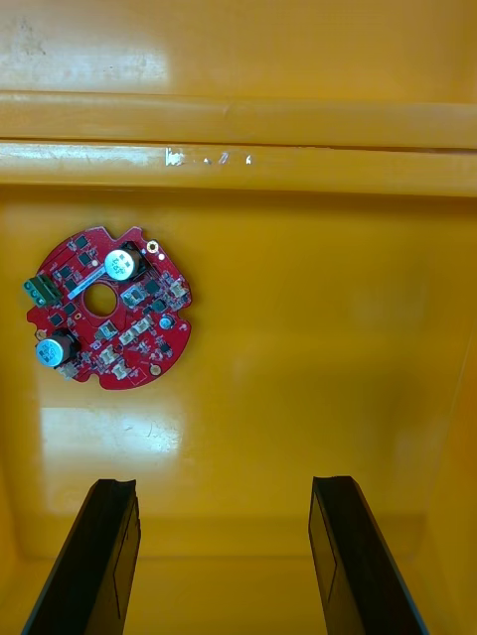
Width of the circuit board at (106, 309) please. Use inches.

3.4 in.

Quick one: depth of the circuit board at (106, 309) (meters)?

0.218 m.

